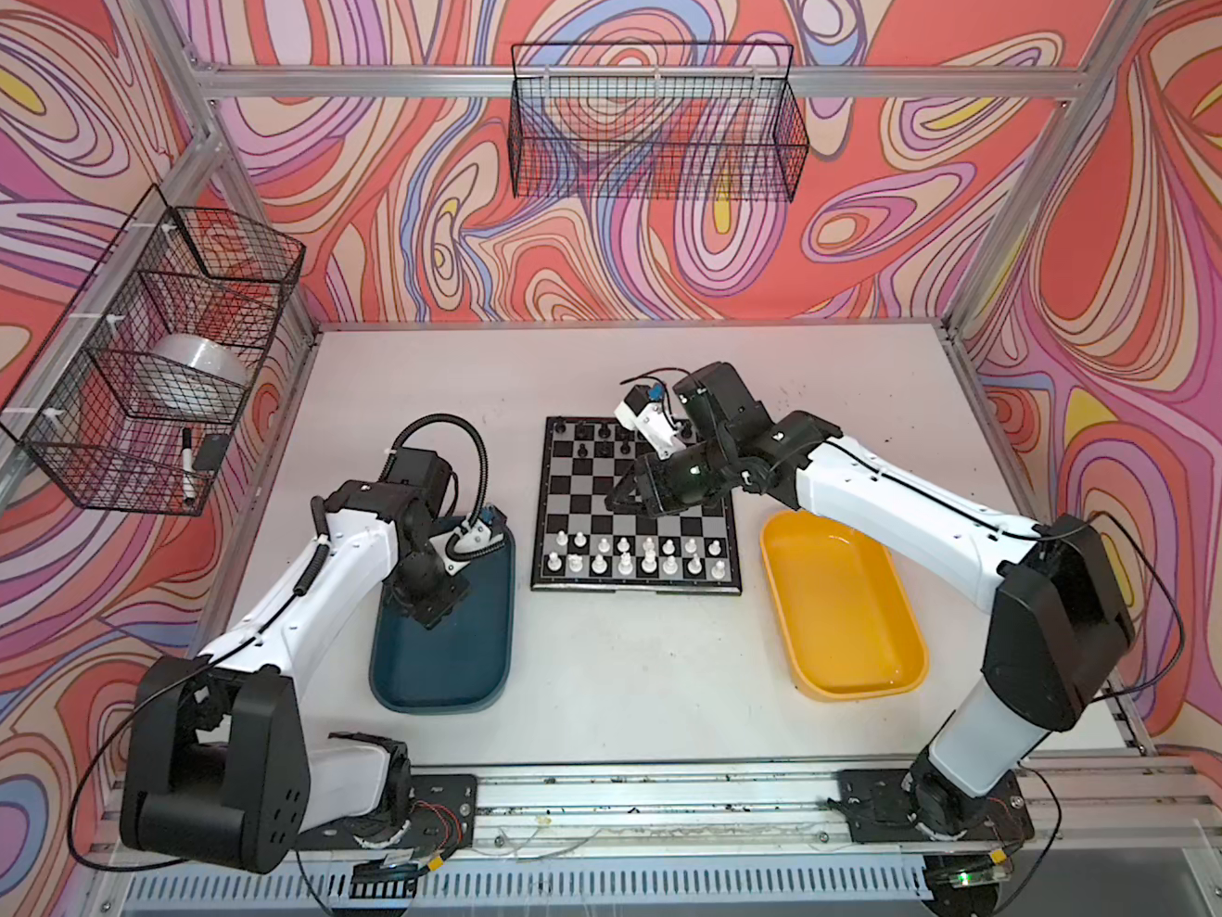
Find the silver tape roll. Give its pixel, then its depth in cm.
(187, 361), 74.5 cm
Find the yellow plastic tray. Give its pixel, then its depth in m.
(849, 625), 0.897 m
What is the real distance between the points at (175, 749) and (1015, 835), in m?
0.81
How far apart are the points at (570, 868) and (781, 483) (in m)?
0.48
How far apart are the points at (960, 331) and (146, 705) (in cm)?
132.7
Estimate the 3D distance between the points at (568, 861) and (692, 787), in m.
0.16
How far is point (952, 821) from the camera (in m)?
0.66
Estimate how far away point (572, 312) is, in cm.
126.2
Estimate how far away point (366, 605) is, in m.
0.83
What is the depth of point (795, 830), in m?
0.74
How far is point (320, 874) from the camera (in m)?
0.71
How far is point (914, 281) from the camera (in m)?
1.23
